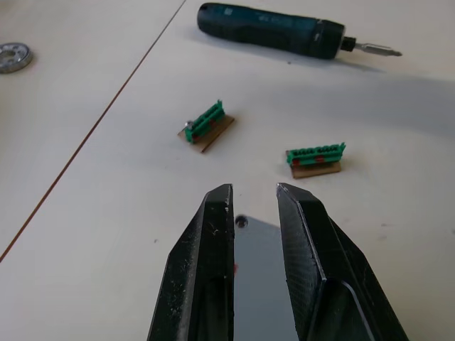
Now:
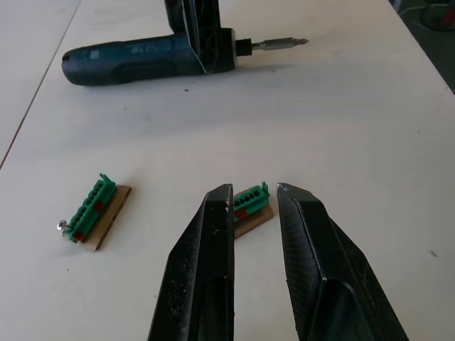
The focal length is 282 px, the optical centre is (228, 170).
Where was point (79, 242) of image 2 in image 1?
[191, 142]
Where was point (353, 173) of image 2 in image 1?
[409, 163]
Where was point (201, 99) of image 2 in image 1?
[300, 73]
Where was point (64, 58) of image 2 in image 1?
[202, 7]
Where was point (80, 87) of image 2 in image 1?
[204, 33]
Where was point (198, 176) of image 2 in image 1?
[287, 127]
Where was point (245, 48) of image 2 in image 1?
[348, 45]
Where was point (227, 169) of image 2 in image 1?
[310, 129]
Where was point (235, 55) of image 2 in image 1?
[339, 48]
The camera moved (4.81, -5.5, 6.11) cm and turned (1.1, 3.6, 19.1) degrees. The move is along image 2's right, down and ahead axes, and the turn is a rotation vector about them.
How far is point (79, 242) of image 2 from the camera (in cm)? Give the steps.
In image 1: (191, 142)
Lens distortion: small
Corrected for the turn = (191, 142) rotated by (-1.1, -3.6, -19.1) degrees = (167, 164)
Parallax in x = 167 - 79 = 88 px
Pixels from centre = 167 - 228 = -61 px
Depth = (focal length * move right - pixels from centre * move ahead) / parallax = (282 * 4.81 - (-61) * 6.11) / 88 = (1356.42 - (-372.71)) / 88 = 1729.13 / 88 = 19.6 cm
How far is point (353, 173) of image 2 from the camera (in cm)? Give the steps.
In image 1: (409, 163)
Lens distortion: small
Corrected for the turn = (409, 163) rotated by (-1.1, -3.6, -19.1) degrees = (374, 115)
Parallax in y = 115 - 173 = -58 px
Pixels from centre = 115 - 170 = -55 px
Depth = (focal length * move down - pixels from centre * move ahead) / parallax = (282 * (-5.5) - (-55) * 6.11) / (-58) = (-1551 - (-336.05)) / (-58) = -1214.95 / (-58) = 20.9 cm
